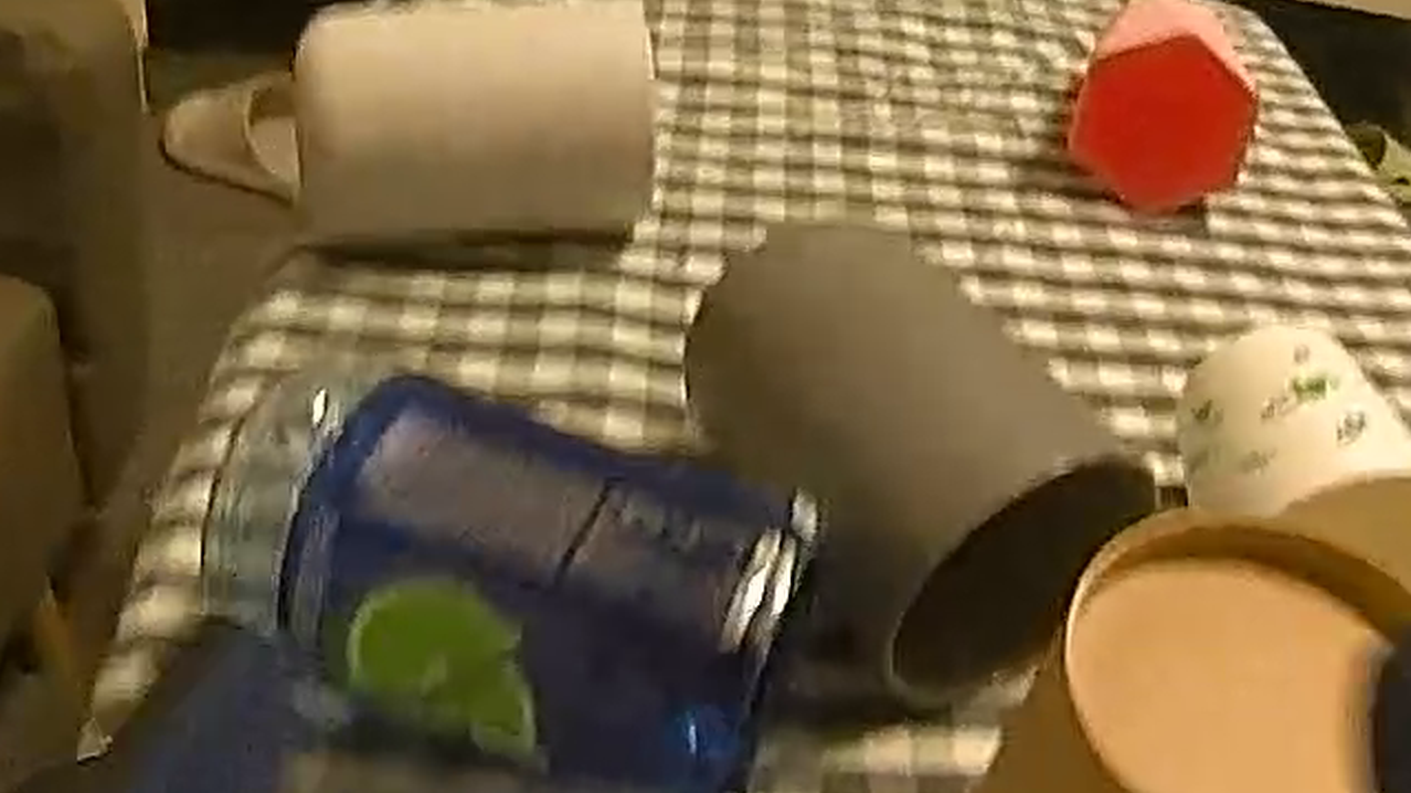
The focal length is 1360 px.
Of the two ends of the x-interval covering the white printed cup near [1325, 451] and the paper roll, which, right or left, is set by the paper roll?
Left

If the goal is to get the white printed cup near [1325, 451] farther from the photo's vertical midline, should I tap its left or right side?
Left

Of the statements the red cup near [1158, 100] is nearer or the white printed cup near [1325, 451] is nearer, regarding closeness to the lens, which one is an error?
The red cup is nearer

Reading the image from its left edge, does the grey cup near [908, 440] come later than the red cup near [1158, 100]?
No

Would the red cup near [1158, 100] sit on the left once the photo is rotated through 180 degrees?
Yes

To get the white printed cup near [1325, 451] sharp after focusing on the red cup near [1158, 100], would the focus have to move farther out?
No

